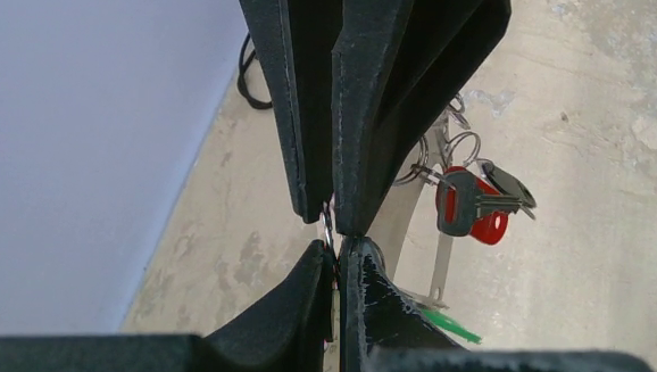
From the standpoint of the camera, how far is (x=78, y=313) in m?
0.656

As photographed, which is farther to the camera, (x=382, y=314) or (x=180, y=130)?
(x=180, y=130)

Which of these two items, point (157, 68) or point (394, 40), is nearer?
point (394, 40)

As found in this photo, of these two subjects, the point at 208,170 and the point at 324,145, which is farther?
the point at 208,170

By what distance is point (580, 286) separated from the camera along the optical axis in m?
0.337

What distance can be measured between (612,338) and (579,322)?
0.074 feet

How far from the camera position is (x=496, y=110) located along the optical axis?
44.8cm

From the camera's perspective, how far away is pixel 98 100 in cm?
66.6

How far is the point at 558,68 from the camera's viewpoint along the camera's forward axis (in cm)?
42.5

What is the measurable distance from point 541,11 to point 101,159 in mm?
572

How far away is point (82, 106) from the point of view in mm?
653

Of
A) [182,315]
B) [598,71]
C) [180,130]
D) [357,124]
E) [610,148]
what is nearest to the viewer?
[357,124]

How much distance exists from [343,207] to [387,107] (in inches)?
1.12

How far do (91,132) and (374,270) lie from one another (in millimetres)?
640

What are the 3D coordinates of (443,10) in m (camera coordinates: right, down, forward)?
(0.028, -0.043, 0.115)

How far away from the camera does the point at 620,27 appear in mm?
404

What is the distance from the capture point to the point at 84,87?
2.149 feet

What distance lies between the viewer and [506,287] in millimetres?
370

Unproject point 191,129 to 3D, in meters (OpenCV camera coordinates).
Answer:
(-0.209, -0.088, 0.767)

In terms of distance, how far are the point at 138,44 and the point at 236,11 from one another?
190 millimetres

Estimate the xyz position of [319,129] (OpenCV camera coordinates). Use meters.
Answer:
(-0.002, -0.015, 0.129)

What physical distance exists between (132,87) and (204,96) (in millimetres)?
113

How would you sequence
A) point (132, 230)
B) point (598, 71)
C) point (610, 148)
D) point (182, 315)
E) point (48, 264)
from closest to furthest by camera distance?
point (610, 148)
point (598, 71)
point (182, 315)
point (48, 264)
point (132, 230)
